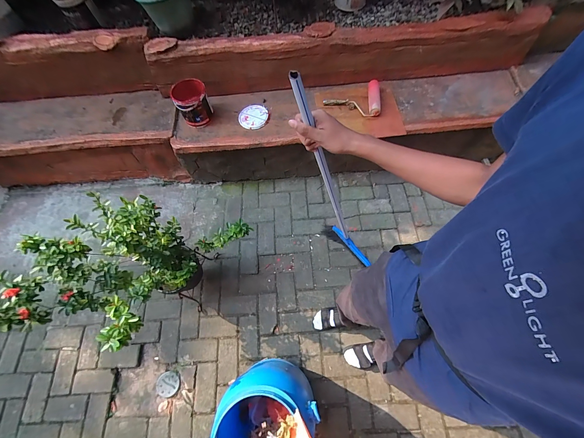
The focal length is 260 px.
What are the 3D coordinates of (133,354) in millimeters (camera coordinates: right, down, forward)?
(-845, 724, 1380)

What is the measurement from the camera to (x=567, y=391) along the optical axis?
17.3cm

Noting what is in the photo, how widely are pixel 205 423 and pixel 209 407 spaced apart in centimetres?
6.7

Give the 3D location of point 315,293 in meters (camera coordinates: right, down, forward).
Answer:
(0.133, 0.419, 1.451)

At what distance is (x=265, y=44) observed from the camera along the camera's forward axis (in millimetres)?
1374

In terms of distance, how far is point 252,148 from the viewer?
1.504 m

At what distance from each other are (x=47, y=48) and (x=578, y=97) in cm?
210.3

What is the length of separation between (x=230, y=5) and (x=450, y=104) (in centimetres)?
143.2

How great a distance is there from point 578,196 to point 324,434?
145.1 cm

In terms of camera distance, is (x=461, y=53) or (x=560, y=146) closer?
(x=560, y=146)

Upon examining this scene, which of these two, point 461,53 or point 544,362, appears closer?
point 544,362

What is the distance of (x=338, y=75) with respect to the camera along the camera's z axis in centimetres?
155.7

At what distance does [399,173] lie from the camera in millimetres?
464

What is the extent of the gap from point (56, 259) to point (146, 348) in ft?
2.655

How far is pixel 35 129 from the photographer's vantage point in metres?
1.564

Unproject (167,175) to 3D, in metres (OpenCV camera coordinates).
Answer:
(-0.860, -0.303, 1.790)

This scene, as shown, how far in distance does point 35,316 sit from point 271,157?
124.7 centimetres

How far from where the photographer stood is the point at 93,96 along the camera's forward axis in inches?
64.38

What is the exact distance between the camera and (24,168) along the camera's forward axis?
1649 millimetres

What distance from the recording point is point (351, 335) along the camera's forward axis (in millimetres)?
1358

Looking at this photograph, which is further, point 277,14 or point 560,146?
point 277,14
